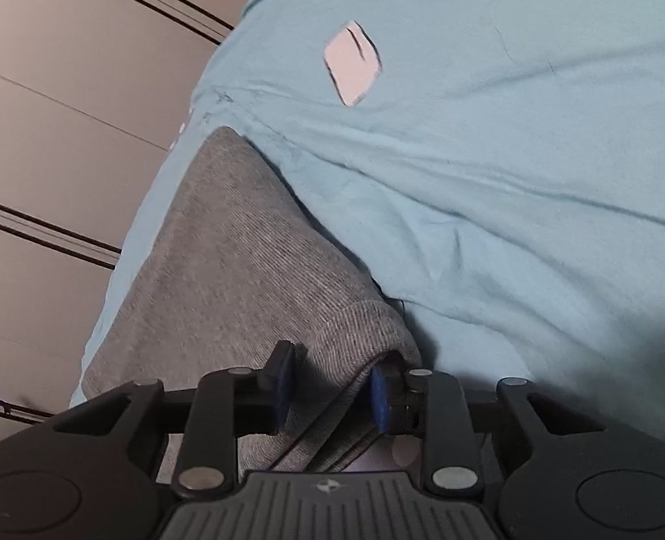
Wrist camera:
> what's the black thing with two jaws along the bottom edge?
a robot gripper
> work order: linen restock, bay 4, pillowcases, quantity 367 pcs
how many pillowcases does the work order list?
367 pcs
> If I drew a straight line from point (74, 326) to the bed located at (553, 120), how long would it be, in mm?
1914
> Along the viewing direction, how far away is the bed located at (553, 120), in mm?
143
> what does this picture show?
a black two-fingered gripper is closed on a piece of gray ribbed fabric lying on a light blue sheet, with pale panels off to the left.
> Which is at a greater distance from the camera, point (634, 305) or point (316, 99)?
point (316, 99)
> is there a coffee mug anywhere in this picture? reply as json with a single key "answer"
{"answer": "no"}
